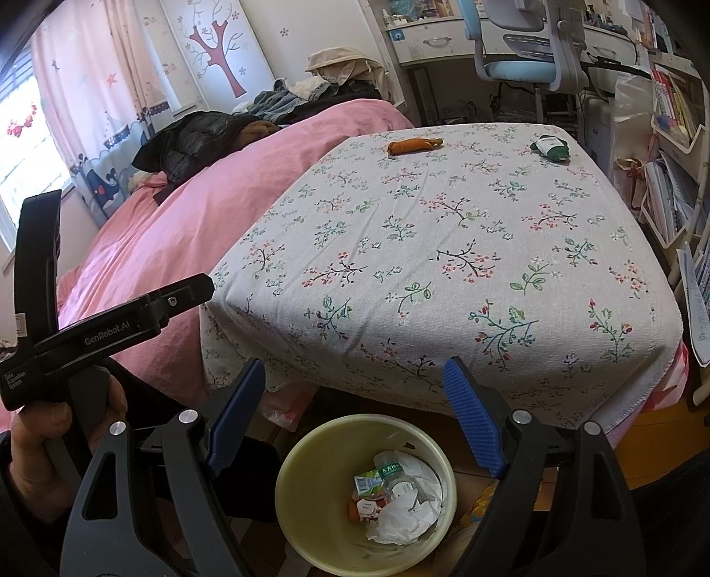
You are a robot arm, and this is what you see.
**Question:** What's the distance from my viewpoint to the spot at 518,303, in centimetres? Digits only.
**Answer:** 16

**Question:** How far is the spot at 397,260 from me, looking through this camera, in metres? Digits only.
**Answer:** 0.23

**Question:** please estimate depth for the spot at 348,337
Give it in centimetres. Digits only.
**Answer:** 21

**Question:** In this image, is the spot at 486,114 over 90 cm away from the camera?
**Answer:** yes

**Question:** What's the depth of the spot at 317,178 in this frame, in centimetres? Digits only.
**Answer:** 45

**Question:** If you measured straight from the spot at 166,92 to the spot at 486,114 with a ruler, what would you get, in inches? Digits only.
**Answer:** 81

